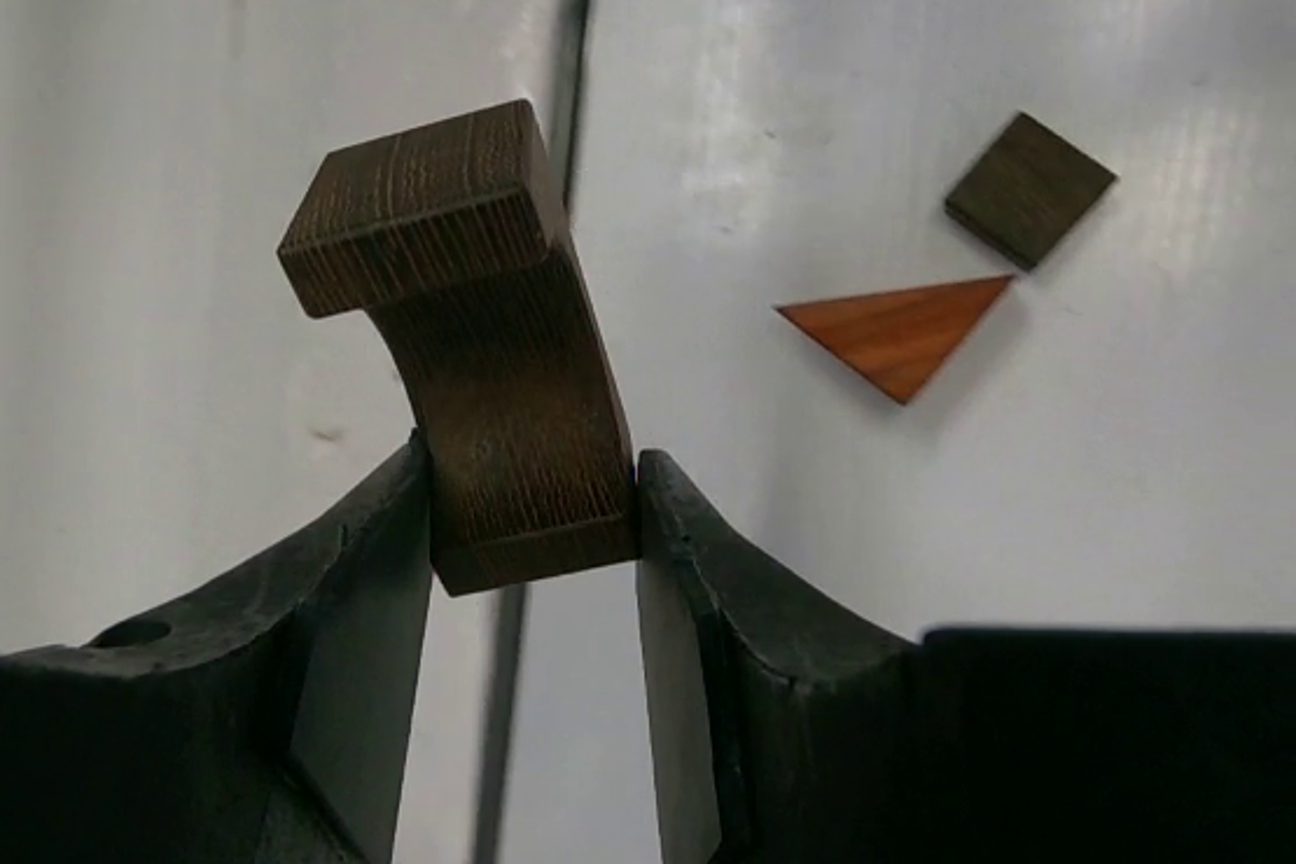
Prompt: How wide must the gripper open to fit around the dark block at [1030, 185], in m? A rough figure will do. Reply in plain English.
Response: Width-wise, the dark block at [1030, 185] comes in at 0.03 m.

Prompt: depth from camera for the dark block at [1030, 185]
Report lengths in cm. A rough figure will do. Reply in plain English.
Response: The distance between the lens and the dark block at [1030, 185] is 23 cm.

